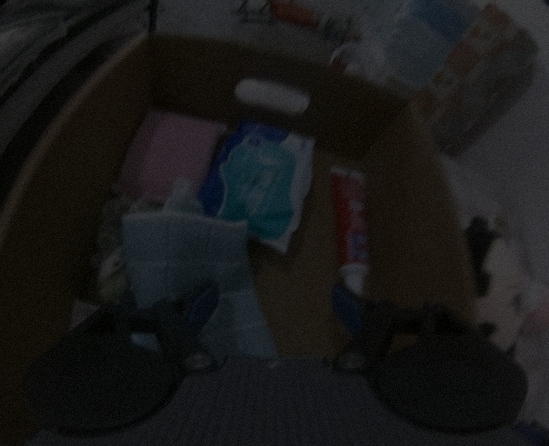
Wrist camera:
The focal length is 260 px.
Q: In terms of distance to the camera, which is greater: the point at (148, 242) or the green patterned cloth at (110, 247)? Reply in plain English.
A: My answer is the green patterned cloth at (110, 247).
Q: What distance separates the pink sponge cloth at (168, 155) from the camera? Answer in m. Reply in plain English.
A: Somewhere near 0.211 m.
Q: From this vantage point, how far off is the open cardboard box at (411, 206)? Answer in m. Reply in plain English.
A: Close to 0.201 m.
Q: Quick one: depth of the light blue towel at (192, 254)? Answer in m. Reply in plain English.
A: I'd estimate 0.152 m.
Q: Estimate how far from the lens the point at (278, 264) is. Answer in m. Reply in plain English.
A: Close to 0.224 m.
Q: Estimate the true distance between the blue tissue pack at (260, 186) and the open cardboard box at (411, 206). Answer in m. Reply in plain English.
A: roughly 0.130 m
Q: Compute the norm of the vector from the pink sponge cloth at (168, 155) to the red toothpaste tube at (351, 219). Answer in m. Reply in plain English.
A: The distance is about 0.184 m.
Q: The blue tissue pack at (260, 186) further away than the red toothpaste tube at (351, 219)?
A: no
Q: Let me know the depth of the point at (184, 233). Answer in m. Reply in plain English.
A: That's 0.146 m.
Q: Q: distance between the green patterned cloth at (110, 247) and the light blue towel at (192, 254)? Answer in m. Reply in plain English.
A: roughly 0.075 m
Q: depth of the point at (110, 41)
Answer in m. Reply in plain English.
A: Depth: 0.882 m.
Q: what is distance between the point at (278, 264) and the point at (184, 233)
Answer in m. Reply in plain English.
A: 0.101 m
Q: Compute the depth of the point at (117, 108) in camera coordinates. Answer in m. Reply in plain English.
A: 0.166 m, roughly.
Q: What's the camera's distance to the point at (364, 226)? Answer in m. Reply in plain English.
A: Approximately 0.245 m.
